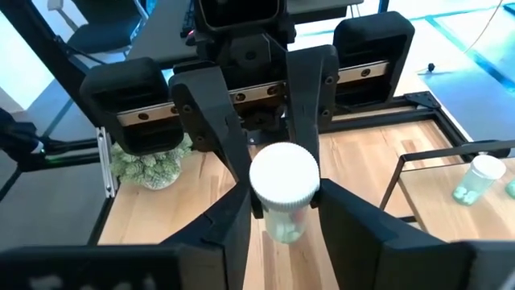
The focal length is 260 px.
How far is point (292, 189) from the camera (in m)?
0.097
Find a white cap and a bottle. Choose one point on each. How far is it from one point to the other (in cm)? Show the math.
White cap: at (285, 173), depth ≈ 10.1 cm
Bottle: at (487, 169), depth ≈ 26.1 cm
Offset in the image plane ≈ 22.0 cm
Depth offset = 26.1 − 10.1 = 16.0 cm
Straight-line distance = √(offset in the image plane² + depth offset²) = √(22.0² + 16.0²) = 27.2 cm
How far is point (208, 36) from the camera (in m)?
0.144
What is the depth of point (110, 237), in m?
0.496
